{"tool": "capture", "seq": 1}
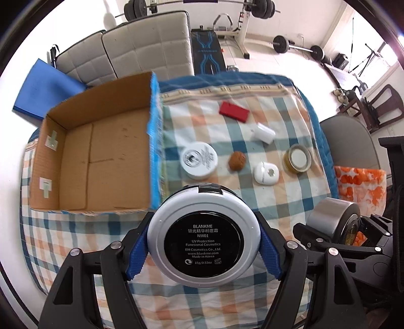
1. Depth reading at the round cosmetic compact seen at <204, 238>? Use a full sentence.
The z-distance from the camera to the round cosmetic compact seen at <204, 238> is 3.4 inches.
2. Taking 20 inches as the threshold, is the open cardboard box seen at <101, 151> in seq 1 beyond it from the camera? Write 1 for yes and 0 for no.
0
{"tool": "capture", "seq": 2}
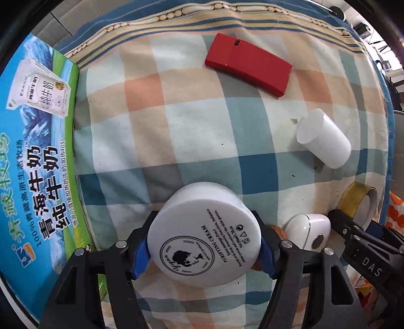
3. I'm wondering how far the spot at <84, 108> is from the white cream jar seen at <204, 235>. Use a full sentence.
The distance separating the white cream jar seen at <204, 235> and the spot at <84, 108> is roughly 5.4 inches.
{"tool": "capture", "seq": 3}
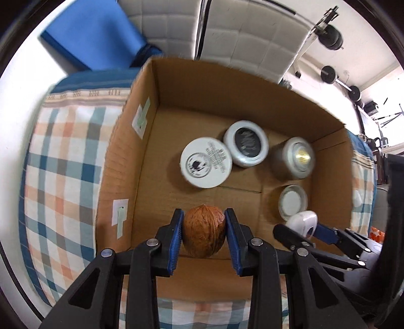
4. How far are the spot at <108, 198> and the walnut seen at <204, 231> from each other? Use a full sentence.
The direct distance between the spot at <108, 198> and the walnut seen at <204, 231> works out to 4.1 inches.
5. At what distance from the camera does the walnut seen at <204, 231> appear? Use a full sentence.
The camera sees the walnut seen at <204, 231> at a depth of 3.6 inches.
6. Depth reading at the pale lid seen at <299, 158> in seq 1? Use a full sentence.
Relative to the camera, the pale lid seen at <299, 158> in seq 1 sits at a depth of 12.0 inches.
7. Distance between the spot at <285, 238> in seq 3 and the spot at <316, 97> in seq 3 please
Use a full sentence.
The direct distance between the spot at <285, 238> in seq 3 and the spot at <316, 97> in seq 3 works out to 76.5 inches.
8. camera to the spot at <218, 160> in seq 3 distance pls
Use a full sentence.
The estimated depth of the spot at <218, 160> in seq 3 from the camera is 8.1 inches.
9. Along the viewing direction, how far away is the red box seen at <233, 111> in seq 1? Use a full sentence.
The depth of the red box seen at <233, 111> in seq 1 is 13.5 inches.
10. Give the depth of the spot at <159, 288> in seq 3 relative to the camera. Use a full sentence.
The photo places the spot at <159, 288> in seq 3 at a depth of 4.8 inches.
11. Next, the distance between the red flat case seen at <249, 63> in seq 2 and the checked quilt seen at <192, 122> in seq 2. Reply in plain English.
Straight-line distance, the red flat case seen at <249, 63> in seq 2 to the checked quilt seen at <192, 122> in seq 2: 2.5 inches.
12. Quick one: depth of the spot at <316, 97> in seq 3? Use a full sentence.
The distance from the camera to the spot at <316, 97> in seq 3 is 51.0 inches.
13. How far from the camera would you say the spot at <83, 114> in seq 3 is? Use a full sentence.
The spot at <83, 114> in seq 3 appears at a camera distance of 8.8 inches.
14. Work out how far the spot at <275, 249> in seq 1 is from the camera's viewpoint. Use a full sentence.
The spot at <275, 249> in seq 1 sits 2.7 inches from the camera.
